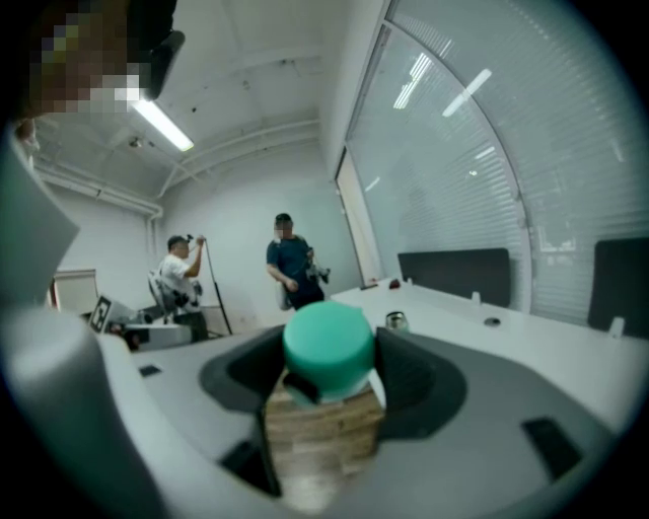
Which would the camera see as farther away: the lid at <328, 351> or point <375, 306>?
point <375, 306>

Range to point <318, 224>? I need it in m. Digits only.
2.5

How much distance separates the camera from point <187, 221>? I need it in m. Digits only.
2.5

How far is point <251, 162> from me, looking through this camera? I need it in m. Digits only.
2.7

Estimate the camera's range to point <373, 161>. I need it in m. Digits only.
1.2

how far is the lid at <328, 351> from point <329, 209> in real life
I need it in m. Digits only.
2.5

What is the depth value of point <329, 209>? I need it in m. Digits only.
2.5

